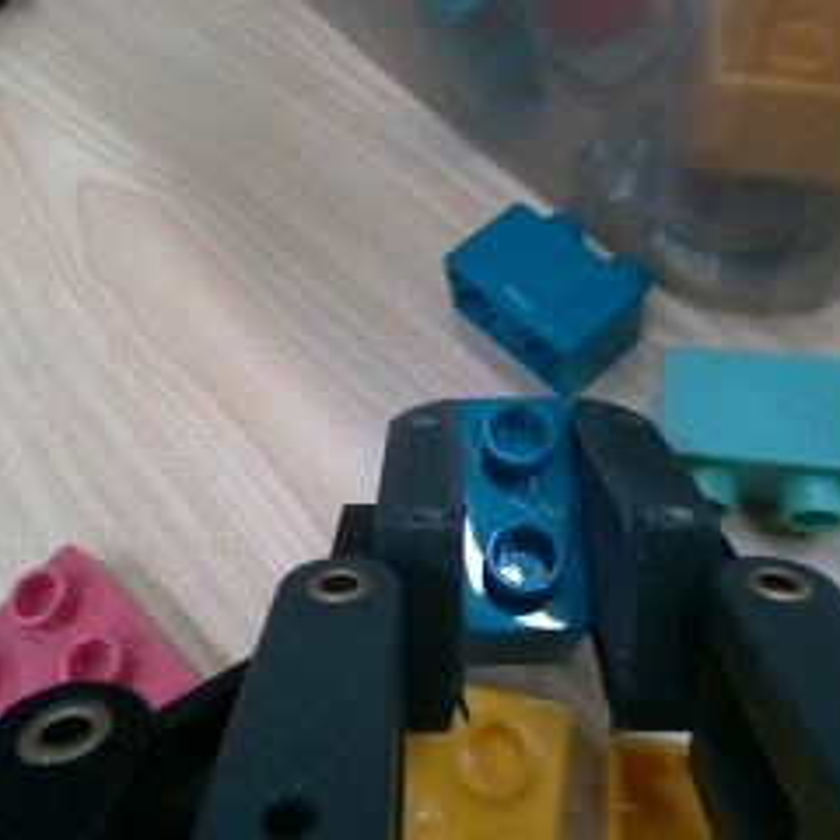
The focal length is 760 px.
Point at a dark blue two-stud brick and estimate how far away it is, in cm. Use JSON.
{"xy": [519, 565], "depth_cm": 8.6}
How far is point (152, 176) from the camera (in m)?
0.18
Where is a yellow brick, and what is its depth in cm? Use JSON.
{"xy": [484, 775], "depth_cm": 8.7}
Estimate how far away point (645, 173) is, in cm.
11.7
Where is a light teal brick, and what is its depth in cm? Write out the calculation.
Position in the image: (771, 421)
Edge pixels: (765, 510), (776, 356)
Span in the image = √((776 - 765)² + (510 - 356)²) = 154 px
Real span ≈ 2.4 cm
Distance = focal length × real span / span in the image = 760 × 2.4 / 154 = 11.8 cm
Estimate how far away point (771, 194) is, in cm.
11.0
